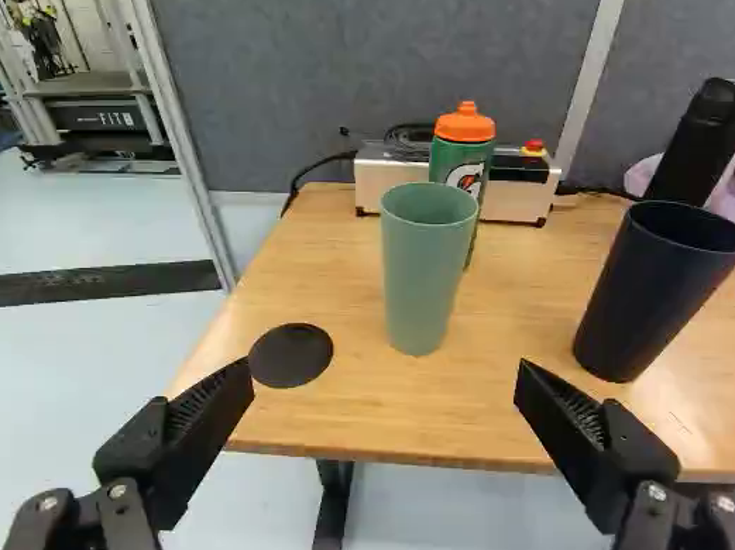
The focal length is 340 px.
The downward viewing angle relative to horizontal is 37 degrees.
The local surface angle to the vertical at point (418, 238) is 4 degrees.
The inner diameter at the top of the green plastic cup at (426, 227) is 88 mm.
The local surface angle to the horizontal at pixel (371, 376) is 0 degrees.
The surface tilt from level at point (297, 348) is 1 degree.
